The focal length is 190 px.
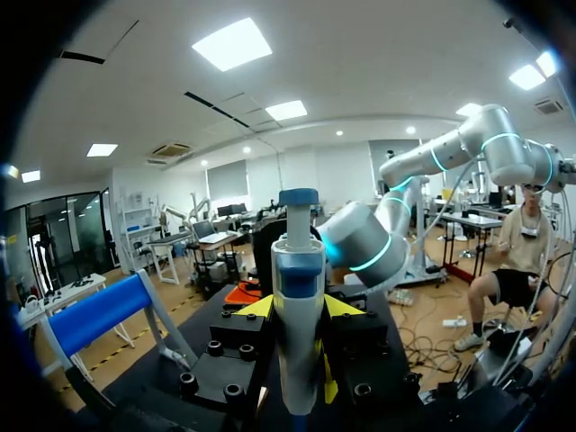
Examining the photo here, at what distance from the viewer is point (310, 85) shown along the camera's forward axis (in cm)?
208.1

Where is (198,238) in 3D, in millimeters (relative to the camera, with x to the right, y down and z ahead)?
(-1207, 166, 2120)

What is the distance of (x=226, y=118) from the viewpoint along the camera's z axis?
268.5cm

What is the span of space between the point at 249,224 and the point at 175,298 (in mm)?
1571

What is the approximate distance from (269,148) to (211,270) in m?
3.57

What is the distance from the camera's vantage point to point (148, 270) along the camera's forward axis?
330.7 cm

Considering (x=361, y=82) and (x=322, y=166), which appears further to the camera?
(x=322, y=166)

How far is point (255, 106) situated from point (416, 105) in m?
2.79

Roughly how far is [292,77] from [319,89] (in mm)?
522

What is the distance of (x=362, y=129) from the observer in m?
3.78

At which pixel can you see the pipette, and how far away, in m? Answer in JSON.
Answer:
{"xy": [297, 342], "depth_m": 0.115}

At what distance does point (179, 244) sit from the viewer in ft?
14.43

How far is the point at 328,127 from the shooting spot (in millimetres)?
3620

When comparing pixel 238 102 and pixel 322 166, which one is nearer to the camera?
pixel 238 102

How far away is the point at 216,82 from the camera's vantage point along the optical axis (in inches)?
63.75

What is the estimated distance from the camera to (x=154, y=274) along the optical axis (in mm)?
3071

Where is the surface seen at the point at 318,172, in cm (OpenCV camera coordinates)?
(58.2, -146.1, 510.6)

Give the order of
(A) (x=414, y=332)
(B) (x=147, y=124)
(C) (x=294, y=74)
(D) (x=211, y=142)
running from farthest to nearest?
1. (D) (x=211, y=142)
2. (B) (x=147, y=124)
3. (C) (x=294, y=74)
4. (A) (x=414, y=332)
